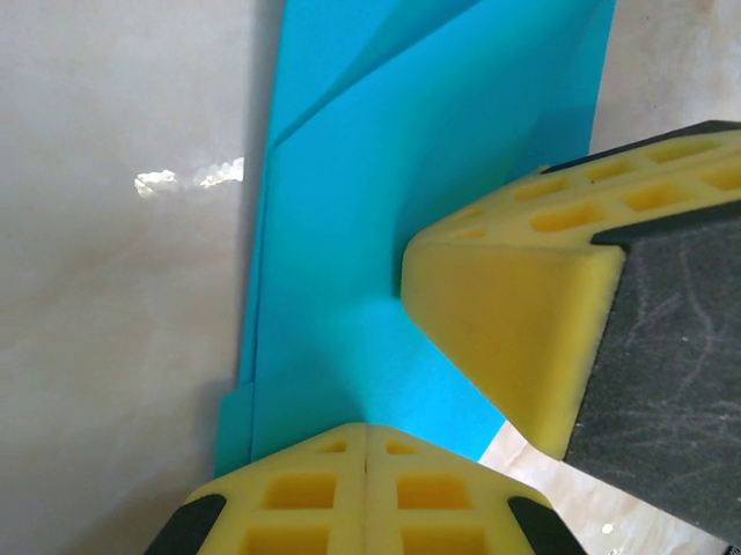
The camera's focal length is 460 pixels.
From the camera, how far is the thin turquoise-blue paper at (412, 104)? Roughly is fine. Maybe 8 cm.
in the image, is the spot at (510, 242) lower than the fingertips No.
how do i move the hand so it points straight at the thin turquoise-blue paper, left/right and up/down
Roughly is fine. 1 cm right and 6 cm up, roughly.
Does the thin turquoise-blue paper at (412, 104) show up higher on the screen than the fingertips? Yes.
